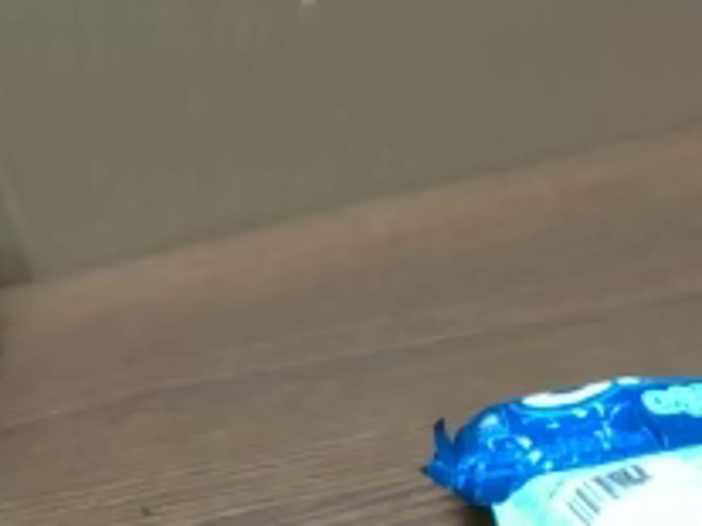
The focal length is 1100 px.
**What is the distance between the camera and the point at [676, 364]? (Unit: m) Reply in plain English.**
From the viewpoint of this photo, the point at [676, 364] is 0.436 meters away.

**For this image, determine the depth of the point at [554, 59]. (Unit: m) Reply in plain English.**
The point at [554, 59] sits 0.611 meters from the camera.

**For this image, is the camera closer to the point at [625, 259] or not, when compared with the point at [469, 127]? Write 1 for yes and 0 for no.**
1

